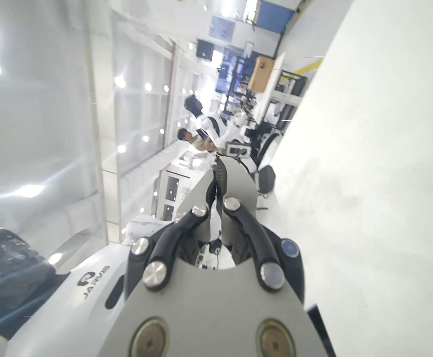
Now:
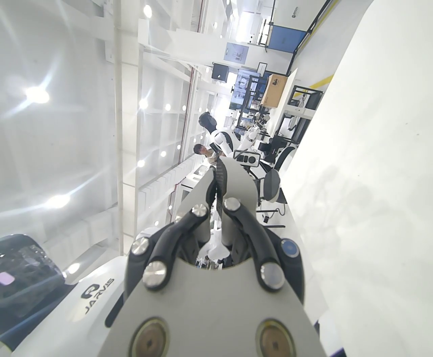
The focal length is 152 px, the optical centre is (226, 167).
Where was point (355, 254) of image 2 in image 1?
[328, 233]
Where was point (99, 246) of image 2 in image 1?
[81, 235]
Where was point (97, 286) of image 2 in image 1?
[93, 273]
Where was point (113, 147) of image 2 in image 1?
[88, 131]
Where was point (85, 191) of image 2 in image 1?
[60, 179]
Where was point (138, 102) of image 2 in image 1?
[114, 80]
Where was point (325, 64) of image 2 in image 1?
[312, 49]
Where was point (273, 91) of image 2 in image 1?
[260, 75]
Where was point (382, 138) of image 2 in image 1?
[357, 134]
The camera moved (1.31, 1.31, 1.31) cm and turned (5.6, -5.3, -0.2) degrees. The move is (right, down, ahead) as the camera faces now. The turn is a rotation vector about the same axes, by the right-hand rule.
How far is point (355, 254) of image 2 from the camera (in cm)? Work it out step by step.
Match in image 1: (328, 233)
Lens distortion: small
With the camera's turn undone = (328, 233) rotated by (-5.6, 5.3, 0.2) degrees = (356, 258)
Parallax in y = 258 - 254 = 4 px, too small to triangulate
Estimated depth ≈ 22.9 cm
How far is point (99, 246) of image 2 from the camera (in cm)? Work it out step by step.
Match in image 1: (81, 235)
Lens distortion: small
With the camera's turn undone = (81, 235) rotated by (-5.6, 5.3, 0.2) degrees = (100, 247)
Parallax in x = 100 - 99 = 1 px, too small to triangulate
Estimated depth ≈ 409.1 cm
